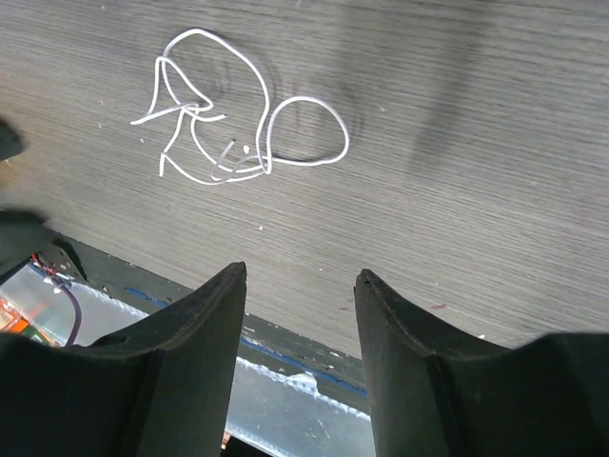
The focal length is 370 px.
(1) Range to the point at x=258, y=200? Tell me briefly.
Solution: Roughly 23.3 cm from the viewpoint.
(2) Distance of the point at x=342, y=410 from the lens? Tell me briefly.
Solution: About 42.0 cm from the camera.
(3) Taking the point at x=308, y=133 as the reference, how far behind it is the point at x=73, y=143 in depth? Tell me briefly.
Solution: Close to 9.1 cm.
